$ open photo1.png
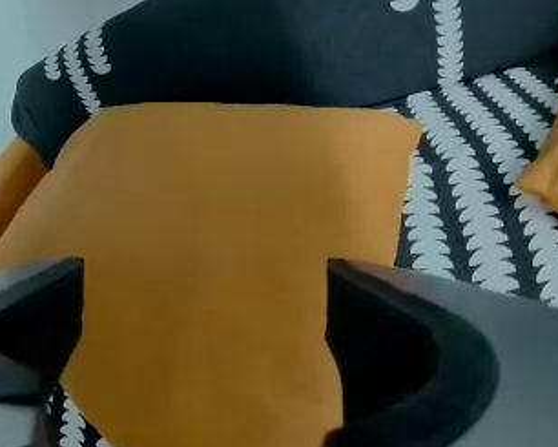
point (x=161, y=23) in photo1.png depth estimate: 33.1 cm
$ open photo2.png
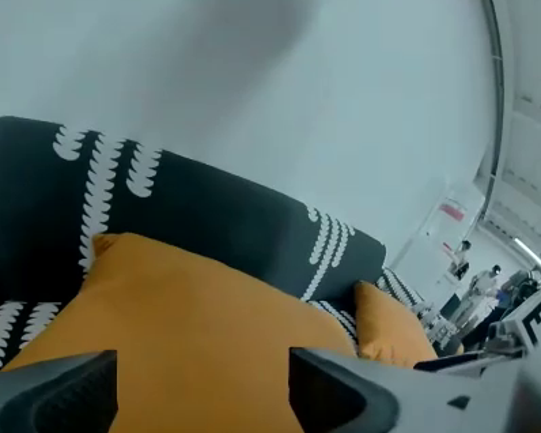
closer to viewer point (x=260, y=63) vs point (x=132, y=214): Point (x=132, y=214)
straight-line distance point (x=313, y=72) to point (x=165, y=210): 47.0 cm
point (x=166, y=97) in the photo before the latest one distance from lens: 41.8 cm
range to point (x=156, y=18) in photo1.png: 32.8 cm
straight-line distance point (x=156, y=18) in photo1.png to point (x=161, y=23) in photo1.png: 1.3 cm
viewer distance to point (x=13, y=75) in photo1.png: 39.4 cm
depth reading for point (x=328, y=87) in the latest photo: 51.5 cm
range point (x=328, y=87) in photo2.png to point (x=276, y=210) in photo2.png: 34.7 cm
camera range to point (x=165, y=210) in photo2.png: 33.1 cm
